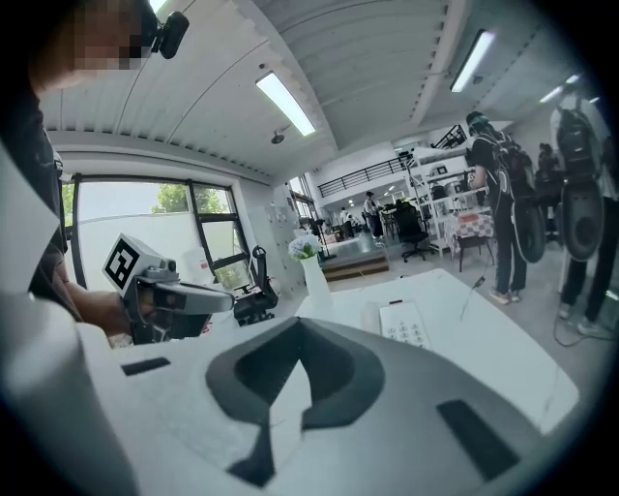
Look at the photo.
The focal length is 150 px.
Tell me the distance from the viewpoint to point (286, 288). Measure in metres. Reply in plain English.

From the look of it, point (286, 288) is 2.75 m from the camera.

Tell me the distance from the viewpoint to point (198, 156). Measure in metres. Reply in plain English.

From the look of it, point (198, 156) is 1.76 m from the camera.

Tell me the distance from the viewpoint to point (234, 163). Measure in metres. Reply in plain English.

From the look of it, point (234, 163) is 2.48 m from the camera.

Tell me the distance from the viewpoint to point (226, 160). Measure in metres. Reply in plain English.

From the look of it, point (226, 160) is 2.30 m from the camera.

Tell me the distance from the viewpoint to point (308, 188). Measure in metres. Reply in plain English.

From the look of it, point (308, 188) is 4.51 m from the camera.

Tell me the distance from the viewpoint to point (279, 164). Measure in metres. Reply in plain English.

From the look of it, point (279, 164) is 3.14 m from the camera.

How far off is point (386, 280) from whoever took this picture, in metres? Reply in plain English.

Point (386, 280) is at a depth of 2.14 m.

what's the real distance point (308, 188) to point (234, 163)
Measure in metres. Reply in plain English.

Taking depth into account, point (308, 188) and point (234, 163) are 2.54 m apart.

